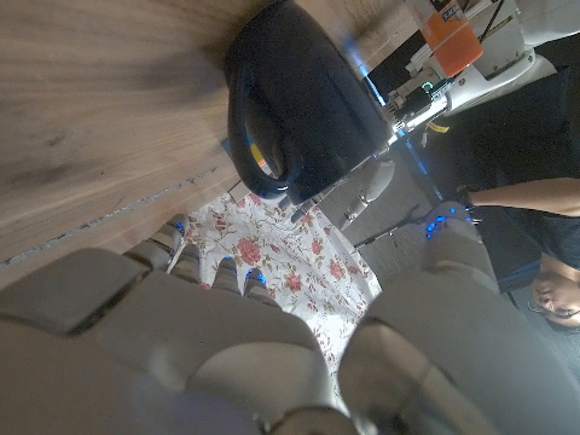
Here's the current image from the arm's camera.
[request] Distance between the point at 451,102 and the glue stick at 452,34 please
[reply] ~16.1 cm
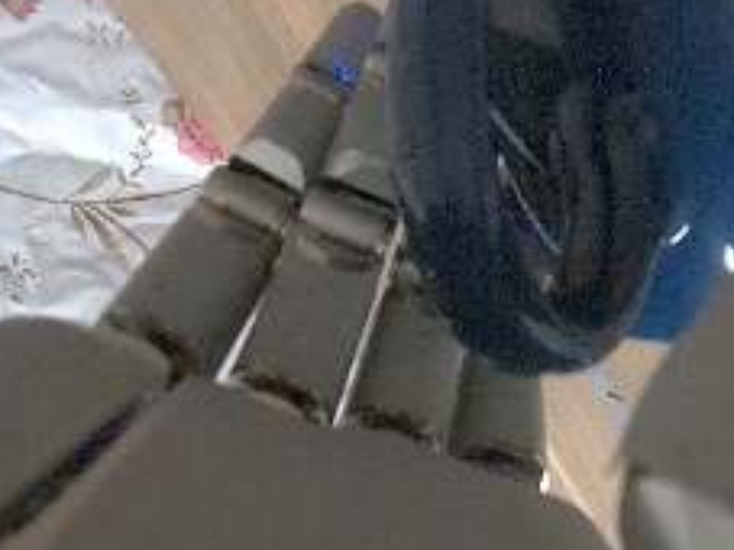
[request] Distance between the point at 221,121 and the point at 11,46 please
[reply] ~12.1 cm
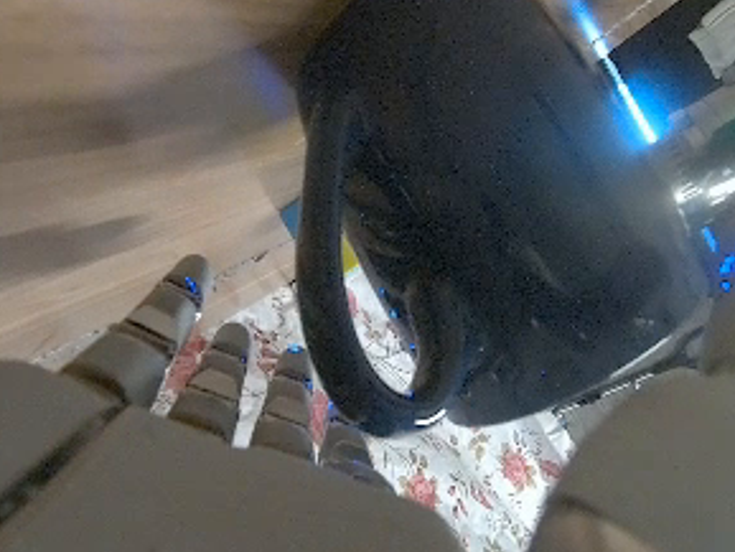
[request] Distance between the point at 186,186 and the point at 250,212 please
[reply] ~8.5 cm
